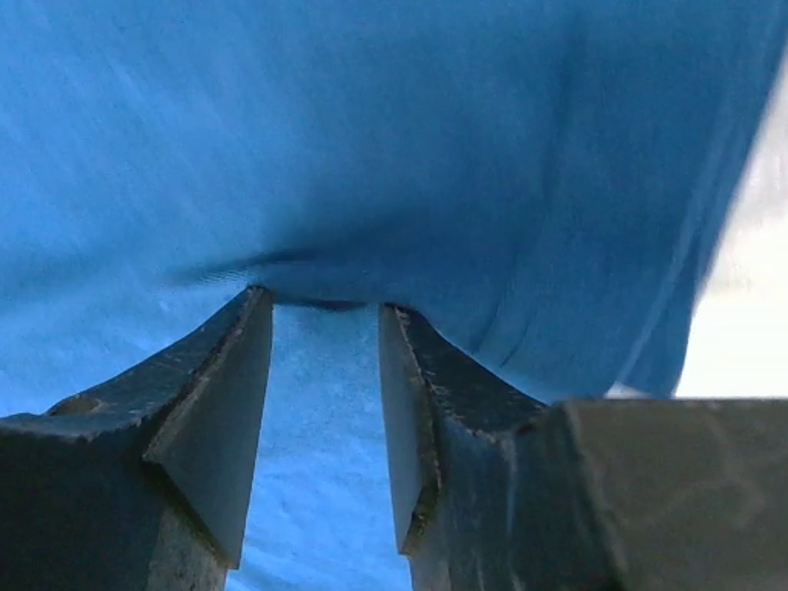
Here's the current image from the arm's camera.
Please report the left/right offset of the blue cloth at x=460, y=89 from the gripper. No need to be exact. 3 cm to the right
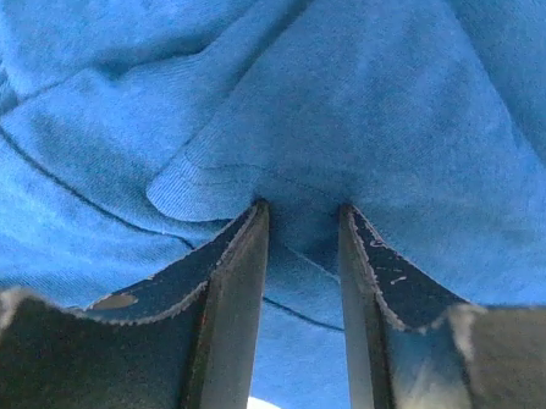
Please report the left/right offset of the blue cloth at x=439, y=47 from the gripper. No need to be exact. 3 cm to the right
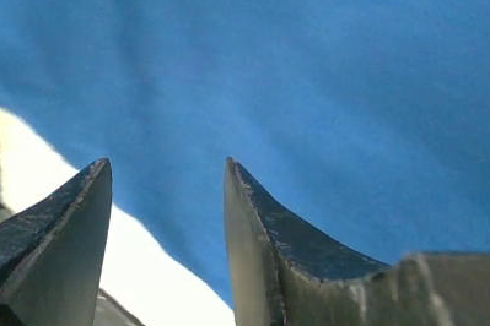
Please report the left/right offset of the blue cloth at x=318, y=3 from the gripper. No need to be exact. 6 cm to the right
